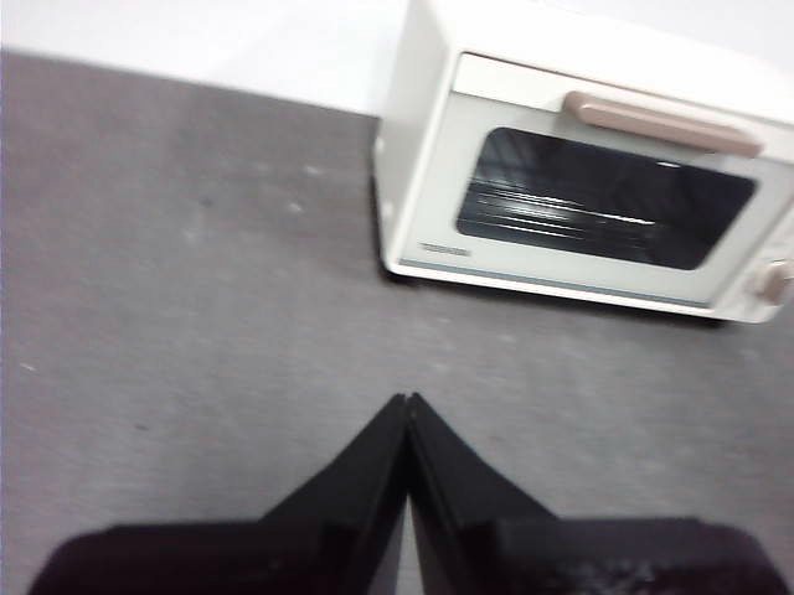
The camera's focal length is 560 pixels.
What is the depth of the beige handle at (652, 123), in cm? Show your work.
Actual size ~ 13.5 cm
Edge pixels: (565, 103), (761, 149)
Size in pixels = sqrt((761 - 565)**2 + (149 - 103)**2) = 201 px
Distance from the camera = focal length * actual size / size in pixels = 560 * 13.5 / 201 = 37.6 cm
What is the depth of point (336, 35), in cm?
65.8
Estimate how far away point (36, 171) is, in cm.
47.0
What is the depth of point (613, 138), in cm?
38.4
